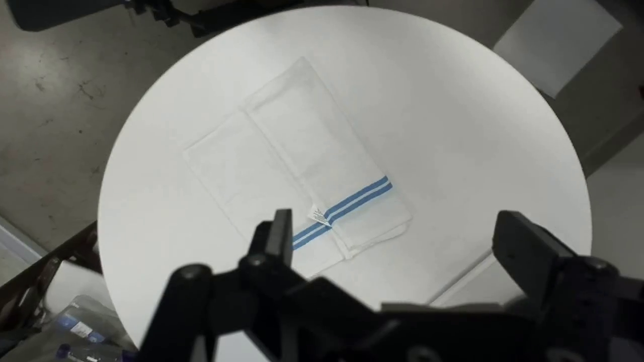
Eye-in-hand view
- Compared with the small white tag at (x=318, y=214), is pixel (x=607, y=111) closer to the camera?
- No.
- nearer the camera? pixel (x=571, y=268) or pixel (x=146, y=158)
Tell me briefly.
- Looks like pixel (x=571, y=268).
